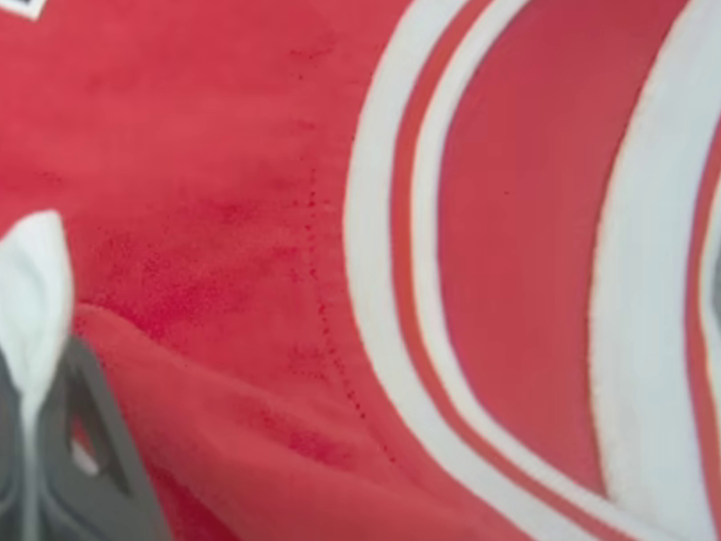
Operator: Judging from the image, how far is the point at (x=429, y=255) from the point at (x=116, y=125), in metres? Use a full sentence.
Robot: The point at (x=429, y=255) and the point at (x=116, y=125) sit about 0.05 m from each other.
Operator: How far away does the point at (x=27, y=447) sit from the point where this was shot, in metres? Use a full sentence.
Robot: The depth of the point at (x=27, y=447) is 0.08 m.
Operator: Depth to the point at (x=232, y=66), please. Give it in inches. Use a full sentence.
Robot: From where the picture was taken, the point at (x=232, y=66) is about 6 in away.
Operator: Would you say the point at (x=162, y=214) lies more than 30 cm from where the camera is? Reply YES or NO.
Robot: NO
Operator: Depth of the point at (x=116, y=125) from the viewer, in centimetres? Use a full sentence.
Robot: The point at (x=116, y=125) is at a depth of 14 cm.
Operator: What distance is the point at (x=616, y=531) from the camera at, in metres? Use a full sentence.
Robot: The camera is separated from the point at (x=616, y=531) by 0.14 m.
